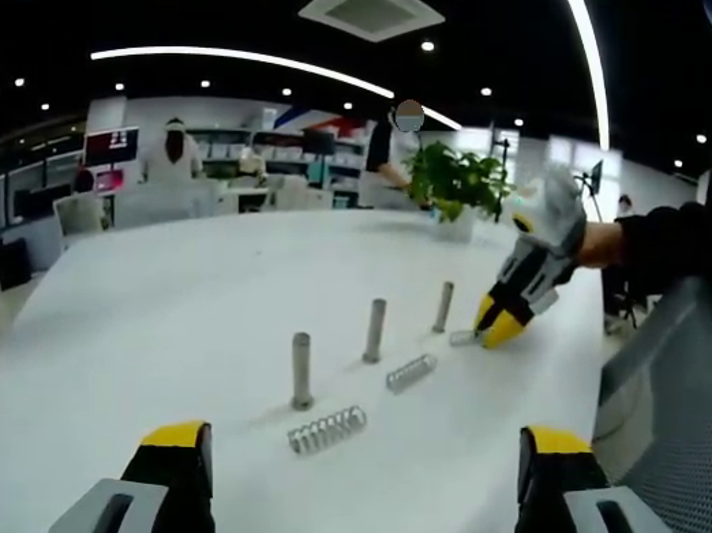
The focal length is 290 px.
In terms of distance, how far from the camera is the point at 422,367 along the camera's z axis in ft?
0.777

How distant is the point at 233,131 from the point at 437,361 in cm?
539.3

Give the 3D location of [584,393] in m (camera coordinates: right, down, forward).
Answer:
(0.229, 0.122, 0.201)

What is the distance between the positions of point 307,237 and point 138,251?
439 mm

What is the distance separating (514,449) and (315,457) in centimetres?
13.8

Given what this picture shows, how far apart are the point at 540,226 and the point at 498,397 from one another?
16.2 cm

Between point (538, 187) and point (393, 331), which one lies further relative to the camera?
point (393, 331)

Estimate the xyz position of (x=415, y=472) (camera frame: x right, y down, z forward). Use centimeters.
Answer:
(3.4, 12.2, 13.8)

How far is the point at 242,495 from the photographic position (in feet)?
0.364

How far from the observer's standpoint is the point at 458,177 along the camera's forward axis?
2.813ft

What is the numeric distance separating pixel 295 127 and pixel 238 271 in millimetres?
5407

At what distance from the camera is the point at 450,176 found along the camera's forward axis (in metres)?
0.866

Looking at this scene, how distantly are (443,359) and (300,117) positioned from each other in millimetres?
5769

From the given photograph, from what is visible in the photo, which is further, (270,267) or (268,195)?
(268,195)

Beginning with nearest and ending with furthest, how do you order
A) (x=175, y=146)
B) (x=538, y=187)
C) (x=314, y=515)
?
(x=314, y=515), (x=538, y=187), (x=175, y=146)

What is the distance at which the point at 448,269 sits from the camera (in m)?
0.575

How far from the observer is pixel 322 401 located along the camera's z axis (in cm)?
19.7

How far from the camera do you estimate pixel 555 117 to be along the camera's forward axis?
3.575 meters

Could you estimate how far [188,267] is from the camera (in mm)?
456

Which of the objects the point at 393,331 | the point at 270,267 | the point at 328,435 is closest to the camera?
the point at 328,435

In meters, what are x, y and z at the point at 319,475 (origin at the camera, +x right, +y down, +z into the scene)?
(-0.023, 0.119, 0.133)

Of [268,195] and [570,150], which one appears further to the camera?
[570,150]

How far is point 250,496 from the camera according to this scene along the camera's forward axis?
0.111m
